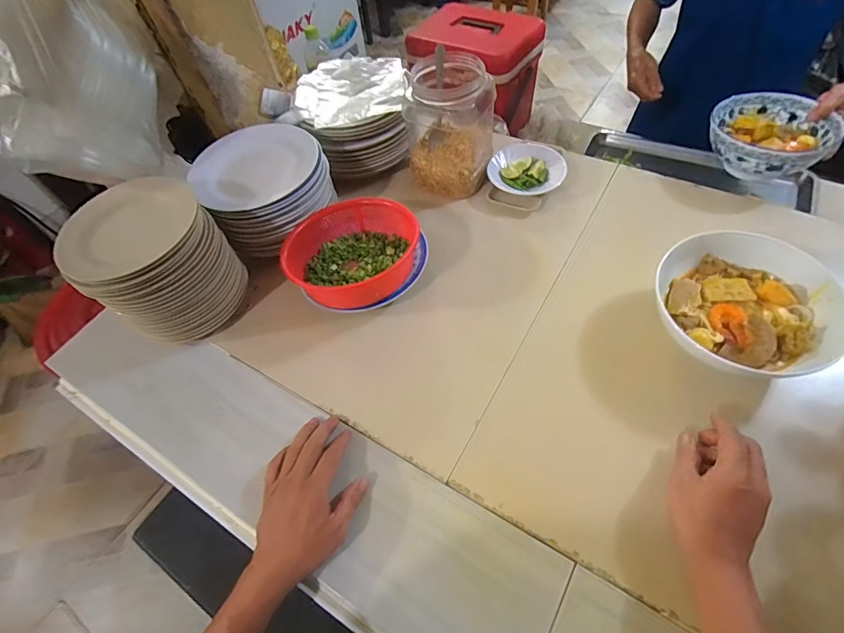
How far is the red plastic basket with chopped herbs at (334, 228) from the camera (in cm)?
63.8
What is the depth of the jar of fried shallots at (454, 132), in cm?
71.1
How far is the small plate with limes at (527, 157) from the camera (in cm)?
73.3
